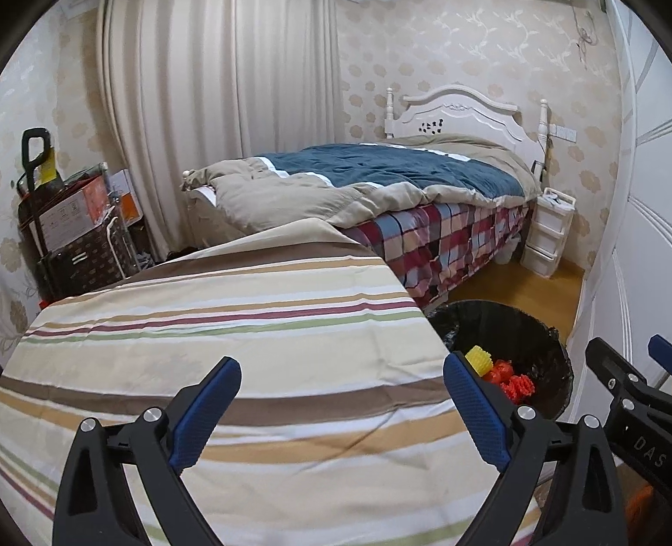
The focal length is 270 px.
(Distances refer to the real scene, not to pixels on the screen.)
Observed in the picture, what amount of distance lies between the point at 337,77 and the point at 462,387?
2790mm

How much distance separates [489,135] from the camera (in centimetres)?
166.8

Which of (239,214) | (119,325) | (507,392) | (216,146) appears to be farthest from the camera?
(216,146)

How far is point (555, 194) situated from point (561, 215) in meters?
0.268

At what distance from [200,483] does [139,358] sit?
18.5 cm

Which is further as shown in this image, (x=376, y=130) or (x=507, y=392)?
(x=376, y=130)

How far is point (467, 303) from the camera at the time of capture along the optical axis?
43.5 centimetres

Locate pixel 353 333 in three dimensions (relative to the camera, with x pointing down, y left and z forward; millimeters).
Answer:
(66, -19, 287)

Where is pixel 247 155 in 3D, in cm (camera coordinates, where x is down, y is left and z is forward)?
(-90.4, 67.8, 183.1)

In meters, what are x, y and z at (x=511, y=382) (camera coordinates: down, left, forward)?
(0.185, -0.303, 0.359)

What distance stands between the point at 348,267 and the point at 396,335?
154mm

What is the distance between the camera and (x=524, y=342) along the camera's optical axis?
1.286 ft

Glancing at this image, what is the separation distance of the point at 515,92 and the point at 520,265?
54.27 inches

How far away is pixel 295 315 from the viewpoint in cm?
31.8

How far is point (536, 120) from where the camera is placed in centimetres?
132.8

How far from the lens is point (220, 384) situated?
90 millimetres

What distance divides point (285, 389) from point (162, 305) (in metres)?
0.250

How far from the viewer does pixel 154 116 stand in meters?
1.300

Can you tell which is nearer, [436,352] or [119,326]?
[436,352]

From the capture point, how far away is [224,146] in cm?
175.0

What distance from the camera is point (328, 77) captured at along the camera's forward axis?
202.8 centimetres

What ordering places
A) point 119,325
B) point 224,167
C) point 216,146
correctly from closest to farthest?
point 119,325 → point 224,167 → point 216,146

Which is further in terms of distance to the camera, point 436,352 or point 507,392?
point 507,392
